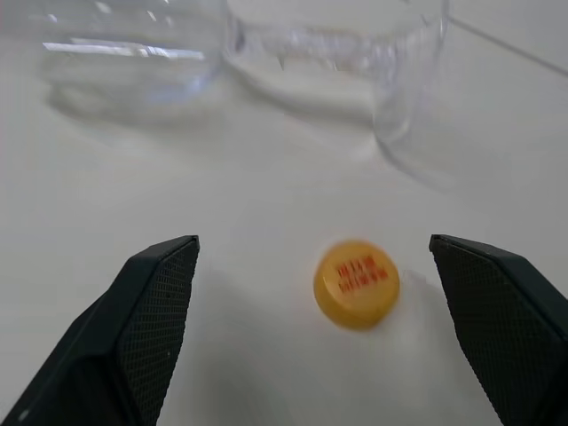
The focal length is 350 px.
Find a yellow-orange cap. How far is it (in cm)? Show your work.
Pixel: (356, 281)
Edges: (325, 314), (385, 254)
Span in pixels = √((385 − 325)² + (314 − 254)²) = 85 px
Physical span ≈ 2.8 cm
Distance from the camera = focal length × physical span ÷ span in pixels = 350 × 2.8 ÷ 85 = 11.5 cm
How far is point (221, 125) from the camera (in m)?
0.16
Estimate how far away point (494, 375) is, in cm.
7.4
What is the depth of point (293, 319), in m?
0.11
